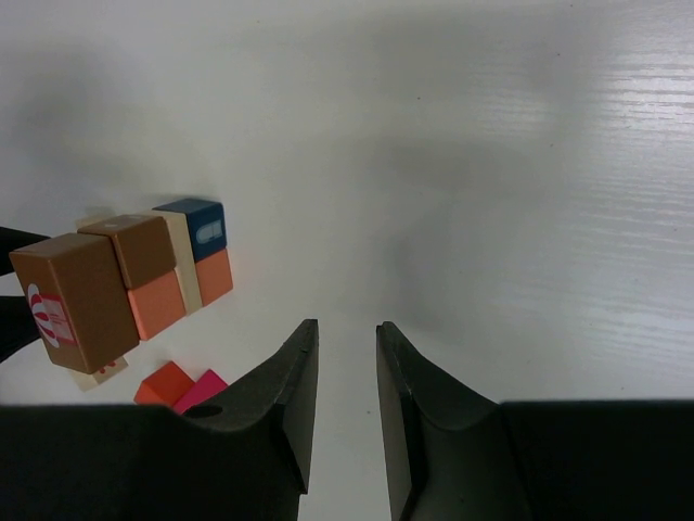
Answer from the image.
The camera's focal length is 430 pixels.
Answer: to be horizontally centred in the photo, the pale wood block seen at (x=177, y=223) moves right.
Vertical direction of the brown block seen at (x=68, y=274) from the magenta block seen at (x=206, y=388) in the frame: up
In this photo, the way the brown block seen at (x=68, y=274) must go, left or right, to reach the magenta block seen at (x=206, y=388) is right.
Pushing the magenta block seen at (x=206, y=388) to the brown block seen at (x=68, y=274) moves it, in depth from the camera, closer
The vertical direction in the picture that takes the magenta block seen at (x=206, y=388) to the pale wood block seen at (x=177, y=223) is up.
